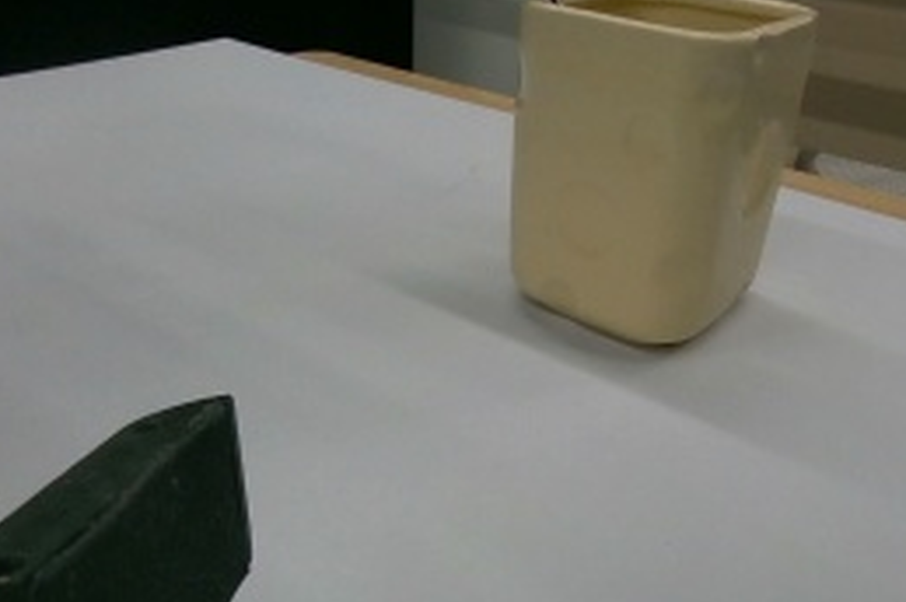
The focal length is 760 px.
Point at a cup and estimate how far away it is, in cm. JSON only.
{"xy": [666, 64], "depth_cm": 21.7}
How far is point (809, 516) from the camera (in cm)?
21.2
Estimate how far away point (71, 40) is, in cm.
117.7
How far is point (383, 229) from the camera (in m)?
0.354
